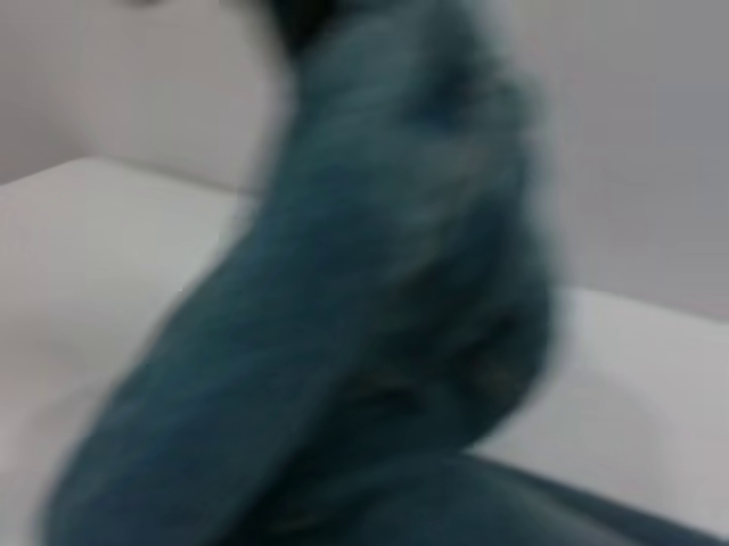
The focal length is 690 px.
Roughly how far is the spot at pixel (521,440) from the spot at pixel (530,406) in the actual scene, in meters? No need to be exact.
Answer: Approx. 0.02 m
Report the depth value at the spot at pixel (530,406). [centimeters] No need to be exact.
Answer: Approx. 32 cm
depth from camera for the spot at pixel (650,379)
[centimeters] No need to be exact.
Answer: Approx. 32 cm
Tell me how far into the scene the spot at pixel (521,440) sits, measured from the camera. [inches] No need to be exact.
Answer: Approx. 12 in
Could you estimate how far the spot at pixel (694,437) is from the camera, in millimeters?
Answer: Approx. 287 mm
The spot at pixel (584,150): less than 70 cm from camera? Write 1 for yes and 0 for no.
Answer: 1
